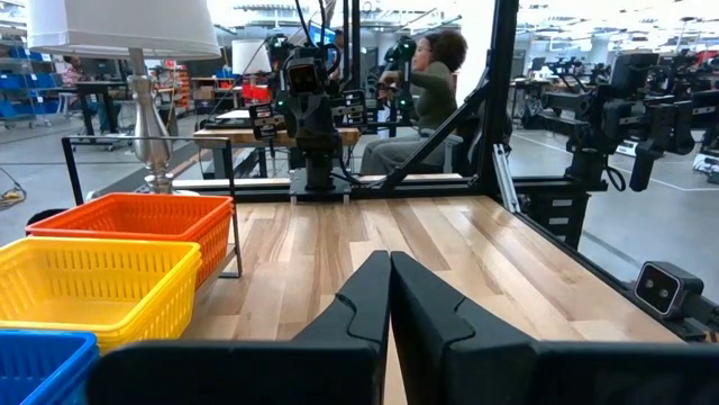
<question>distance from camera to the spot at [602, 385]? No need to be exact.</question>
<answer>I'd estimate 4 centimeters.</answer>
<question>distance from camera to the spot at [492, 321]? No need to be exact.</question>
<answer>I'd estimate 6 centimeters.</answer>
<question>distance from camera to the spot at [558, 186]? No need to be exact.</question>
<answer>I'd estimate 81 centimeters.</answer>
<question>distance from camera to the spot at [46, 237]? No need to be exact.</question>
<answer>I'd estimate 32 centimeters.</answer>
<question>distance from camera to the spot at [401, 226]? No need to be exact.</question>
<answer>I'd estimate 64 centimeters.</answer>
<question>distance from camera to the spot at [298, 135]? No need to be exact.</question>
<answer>I'd estimate 68 centimeters.</answer>
